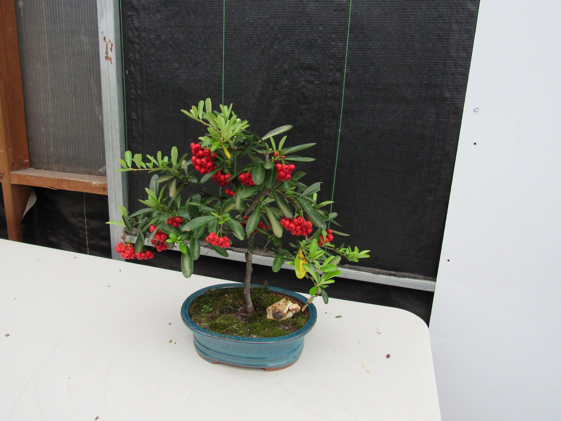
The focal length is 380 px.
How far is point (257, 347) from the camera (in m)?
0.823
